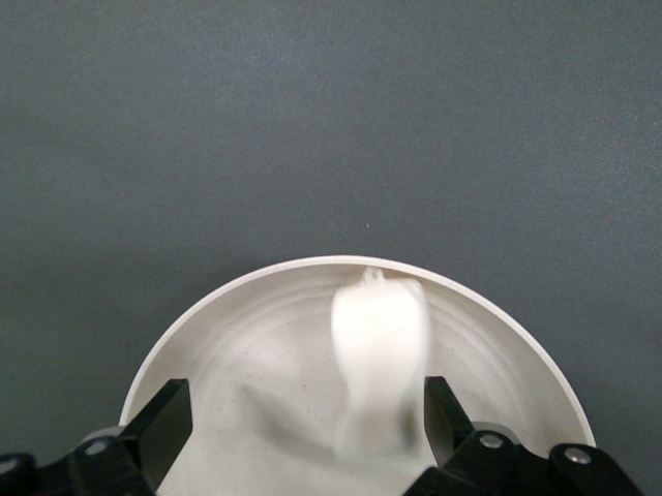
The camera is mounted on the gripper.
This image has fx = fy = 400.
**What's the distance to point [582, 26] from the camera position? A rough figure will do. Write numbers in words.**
Sixteen centimetres.

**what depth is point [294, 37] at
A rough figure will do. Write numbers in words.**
Eighteen centimetres.

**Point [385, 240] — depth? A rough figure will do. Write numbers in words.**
Eighteen centimetres.

